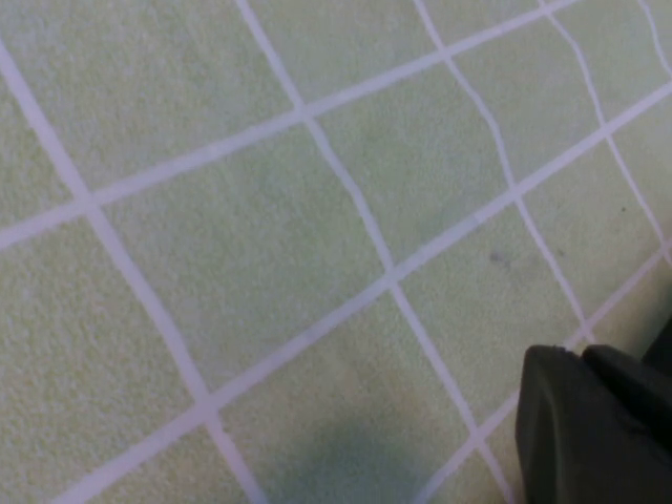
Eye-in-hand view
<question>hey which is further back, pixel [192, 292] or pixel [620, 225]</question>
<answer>pixel [620, 225]</answer>
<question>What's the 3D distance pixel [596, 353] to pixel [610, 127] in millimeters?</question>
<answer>103</answer>
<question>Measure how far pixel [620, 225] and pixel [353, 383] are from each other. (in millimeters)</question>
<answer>101</answer>
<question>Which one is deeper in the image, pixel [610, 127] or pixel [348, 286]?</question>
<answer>pixel [610, 127]</answer>
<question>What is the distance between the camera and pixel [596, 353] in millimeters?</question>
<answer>108</answer>
